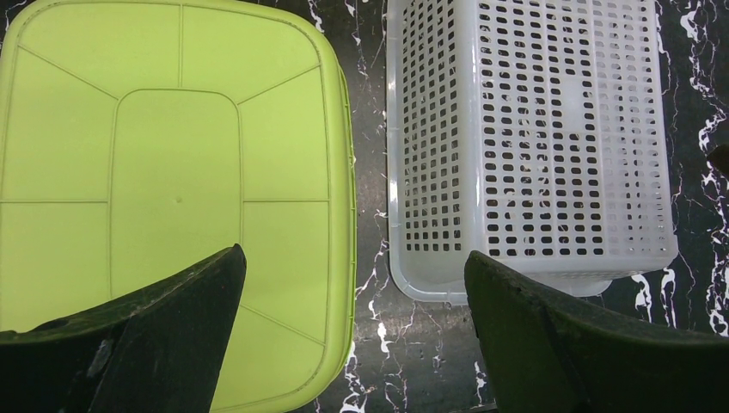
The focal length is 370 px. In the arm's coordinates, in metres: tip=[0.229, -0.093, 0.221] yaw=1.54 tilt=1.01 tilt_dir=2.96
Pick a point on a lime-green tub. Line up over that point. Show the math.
Lime-green tub: at (175, 137)
Where the gripper would land: (317, 255)
Error right in the image ≈ -0.103 m
Error up in the image ≈ 0.084 m
Image right, in the arm's axes = (cos(yaw), sin(yaw)) = (cos(1.54), sin(1.54)) = (0.031, 1.000)
Image up, in the arm's axes = (-sin(yaw), cos(yaw)) = (-1.000, 0.031)
Move = error right × image right + error up × image up = -0.103 × (0.031, 1.000) + 0.084 × (-1.000, 0.031) = (-0.087, -0.100) m
New position = tip + move = (0.229, -0.093) + (-0.087, -0.100) = (0.142, -0.193) m
Length of the move = √((-0.087)² + (-0.100)²) = 0.133 m
Lined up before the move (within 0.02 m)? 0.133 ≥ 0.02, so no
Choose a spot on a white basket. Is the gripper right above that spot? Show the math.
White basket: at (527, 169)
Where the gripper would land: (317, 255)
Error right in the image ≈ 0.166 m
Error up in the image ≈ 0.069 m
Image right, in the arm's axes = (cos(yaw), sin(yaw)) = (cos(1.54), sin(1.54)) = (0.031, 1.000)
Image up, in the arm's axes = (-sin(yaw), cos(yaw)) = (-1.000, 0.031)
Move = error right × image right + error up × image up = 0.166 × (0.031, 1.000) + 0.069 × (-1.000, 0.031) = (-0.064, 0.168) m
New position = tip + move = (0.229, -0.093) + (-0.064, 0.168) = (0.165, 0.075) m
Length of the move = √((-0.064)² + 0.168²) = 0.180 m
Lined up (within 0.02 m)? 0.180 ≥ 0.02, so no
